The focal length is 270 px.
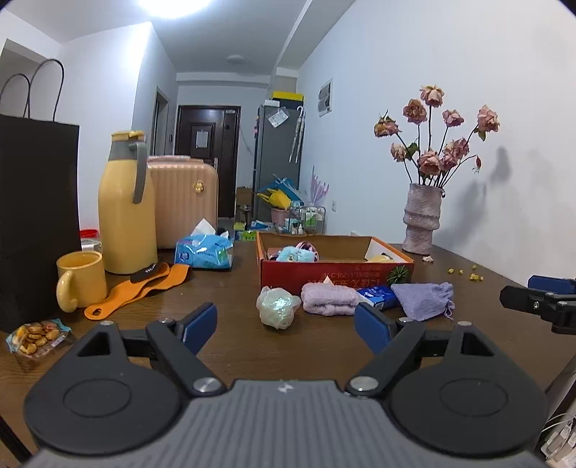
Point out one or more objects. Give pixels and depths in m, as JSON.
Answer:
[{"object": "yellow jug", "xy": [126, 209], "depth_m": 0.480}, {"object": "blue tissue packet", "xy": [203, 252], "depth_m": 0.582}, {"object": "orange strap", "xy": [138, 287], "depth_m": 0.447}, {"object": "blue plush toy", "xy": [299, 254], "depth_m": 0.549}, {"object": "folded lilac towel", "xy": [329, 299], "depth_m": 0.437}, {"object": "blue tissue pack", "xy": [378, 296], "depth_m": 0.463}]

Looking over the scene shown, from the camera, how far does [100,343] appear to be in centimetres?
7.6

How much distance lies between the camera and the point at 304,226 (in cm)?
231.2

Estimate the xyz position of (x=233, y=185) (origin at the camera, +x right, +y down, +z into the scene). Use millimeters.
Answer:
(-991, -1005, 4831)

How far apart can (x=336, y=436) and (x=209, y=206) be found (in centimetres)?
68.1

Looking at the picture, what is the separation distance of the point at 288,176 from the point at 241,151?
6.060 ft

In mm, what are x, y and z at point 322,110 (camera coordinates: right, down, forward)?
(342, -1279, 2427)

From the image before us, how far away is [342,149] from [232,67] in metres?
3.059

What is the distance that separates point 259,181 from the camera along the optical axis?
3.231 meters

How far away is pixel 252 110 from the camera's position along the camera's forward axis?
14.814 feet

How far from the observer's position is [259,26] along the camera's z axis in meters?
2.405

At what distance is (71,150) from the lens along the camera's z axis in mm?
377

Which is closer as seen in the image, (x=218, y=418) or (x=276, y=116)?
(x=218, y=418)

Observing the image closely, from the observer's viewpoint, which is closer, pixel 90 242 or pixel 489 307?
pixel 489 307

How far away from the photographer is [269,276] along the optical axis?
487mm

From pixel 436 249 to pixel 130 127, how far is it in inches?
113.22

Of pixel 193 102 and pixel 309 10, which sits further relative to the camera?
pixel 193 102

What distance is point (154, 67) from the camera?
2.603m
